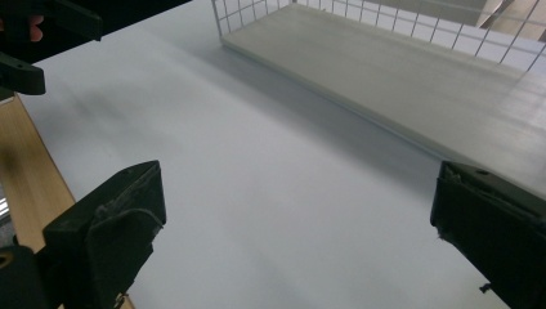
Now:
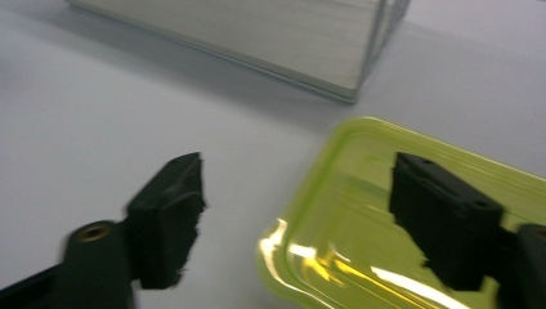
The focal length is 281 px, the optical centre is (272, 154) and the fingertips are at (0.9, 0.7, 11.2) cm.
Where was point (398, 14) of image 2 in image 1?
out of view
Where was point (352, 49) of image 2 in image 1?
[538, 140]
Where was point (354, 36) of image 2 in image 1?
[540, 124]
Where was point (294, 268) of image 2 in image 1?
out of view
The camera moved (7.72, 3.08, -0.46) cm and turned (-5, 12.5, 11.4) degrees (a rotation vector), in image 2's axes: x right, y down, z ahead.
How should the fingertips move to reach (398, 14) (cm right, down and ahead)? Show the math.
Same point in image 1: out of view, so can't triangulate
Estimated depth: about 29.3 cm
Right of the camera: about 13.3 cm
Down from the camera: about -14.7 cm
Offset = (right, down, depth) - fingertips = (13.3, -14.7, 29.3) - (0.9, 0.7, 11.2) = (12.4, -15.4, 18.1) cm
Between the fingers? no
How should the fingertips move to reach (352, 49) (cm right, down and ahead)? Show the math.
Same point in image 1: (538, 140)
Lens distortion: small
Without the rotation = (538, 140) rotated by (5, -12.5, -11.4) degrees = (435, 80)
Parallax in x = 435 - 352 = 83 px
Pixels from centre = 435 - 272 = 163 px
Depth = (focal length * move right - pixels from centre * move ahead) / parallax = (281 * 7.72 - 163 * (-0.46)) / 83 = (2169.32 - (-74.98)) / 83 = 2244.3 / 83 = 27.0 cm
Right of the camera = (x - centre x) * depth / focal length = (352 - 272) * 27.0 / 281 = 7.7 cm
Down from the camera = (y - centre y) * depth / focal length = (49 - 154) * 27.0 / 281 = -10.1 cm
Offset = (right, down, depth) - fingertips = (7.7, -10.1, 27.0) - (0.9, 0.7, 11.2) = (6.8, -10.8, 15.8) cm
Between the fingers? no
